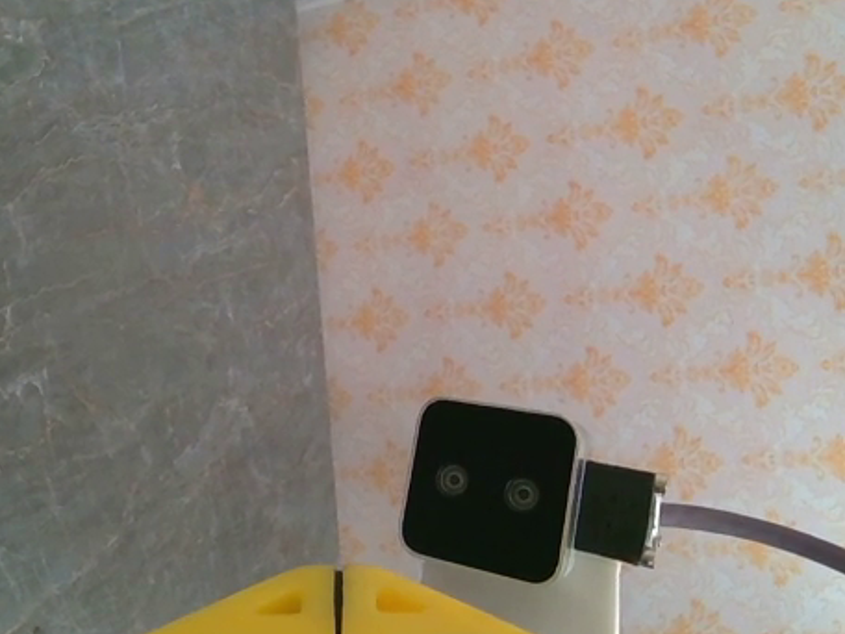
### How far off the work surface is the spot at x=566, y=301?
202 millimeters

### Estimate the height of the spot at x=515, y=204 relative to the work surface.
167 millimeters

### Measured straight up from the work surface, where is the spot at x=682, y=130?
307 millimeters

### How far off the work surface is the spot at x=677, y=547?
271 millimeters

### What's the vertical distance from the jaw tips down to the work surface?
192 millimeters

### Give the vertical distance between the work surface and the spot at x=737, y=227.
339 millimeters

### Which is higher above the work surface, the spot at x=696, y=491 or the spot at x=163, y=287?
the spot at x=696, y=491

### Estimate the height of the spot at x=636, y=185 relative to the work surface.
267 millimeters

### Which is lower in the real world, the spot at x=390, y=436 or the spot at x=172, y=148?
the spot at x=172, y=148

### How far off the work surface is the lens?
227 millimeters

